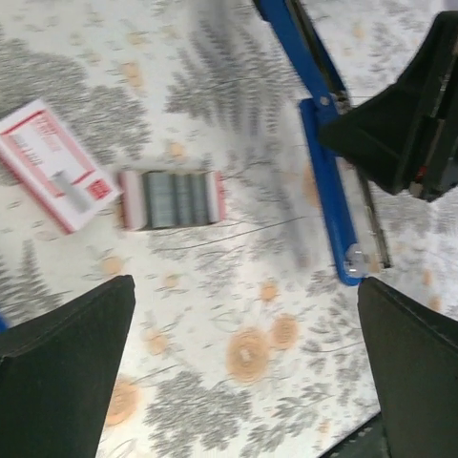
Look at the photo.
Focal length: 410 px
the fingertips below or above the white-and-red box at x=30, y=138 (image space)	below
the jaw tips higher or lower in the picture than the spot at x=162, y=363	higher
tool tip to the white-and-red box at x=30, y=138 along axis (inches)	3.9
